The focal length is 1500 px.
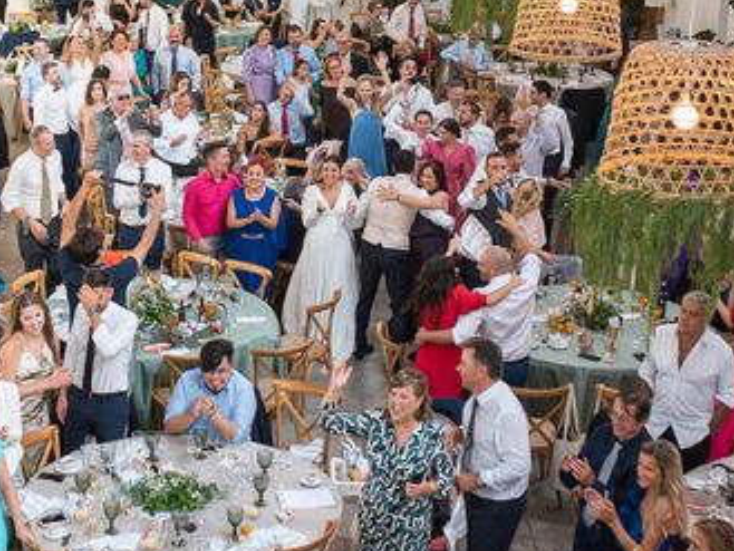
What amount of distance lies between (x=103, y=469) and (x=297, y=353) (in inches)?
67.2

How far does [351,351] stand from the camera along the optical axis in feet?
31.2

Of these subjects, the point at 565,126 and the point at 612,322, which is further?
the point at 565,126

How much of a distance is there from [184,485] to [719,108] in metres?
2.75

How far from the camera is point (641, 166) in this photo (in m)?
5.23

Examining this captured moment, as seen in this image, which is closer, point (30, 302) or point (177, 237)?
point (30, 302)

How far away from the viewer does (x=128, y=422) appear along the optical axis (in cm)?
745

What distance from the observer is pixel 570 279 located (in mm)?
9174

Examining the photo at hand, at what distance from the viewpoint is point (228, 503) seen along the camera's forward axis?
6410mm

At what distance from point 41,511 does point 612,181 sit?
2.76 meters

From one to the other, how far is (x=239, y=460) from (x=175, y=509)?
0.56 m

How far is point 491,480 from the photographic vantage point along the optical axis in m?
6.27

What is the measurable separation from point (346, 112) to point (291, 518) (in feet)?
20.7

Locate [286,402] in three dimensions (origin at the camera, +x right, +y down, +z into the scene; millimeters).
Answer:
(-405, 638, 7581)

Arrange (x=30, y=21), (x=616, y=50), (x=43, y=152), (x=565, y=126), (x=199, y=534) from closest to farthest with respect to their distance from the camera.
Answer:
(x=199, y=534), (x=616, y=50), (x=43, y=152), (x=565, y=126), (x=30, y=21)

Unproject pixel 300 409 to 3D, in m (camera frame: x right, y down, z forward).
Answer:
(-0.35, 0.70, 7.95)

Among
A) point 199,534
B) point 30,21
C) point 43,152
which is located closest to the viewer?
point 199,534

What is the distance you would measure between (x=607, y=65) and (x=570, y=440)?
30.2 ft

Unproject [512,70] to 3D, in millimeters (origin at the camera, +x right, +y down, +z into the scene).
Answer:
(1460, -2073, 15231)

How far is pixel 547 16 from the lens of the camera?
24.8ft

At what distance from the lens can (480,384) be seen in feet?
20.5

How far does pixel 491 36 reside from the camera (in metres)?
14.6

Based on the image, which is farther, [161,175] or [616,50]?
[161,175]
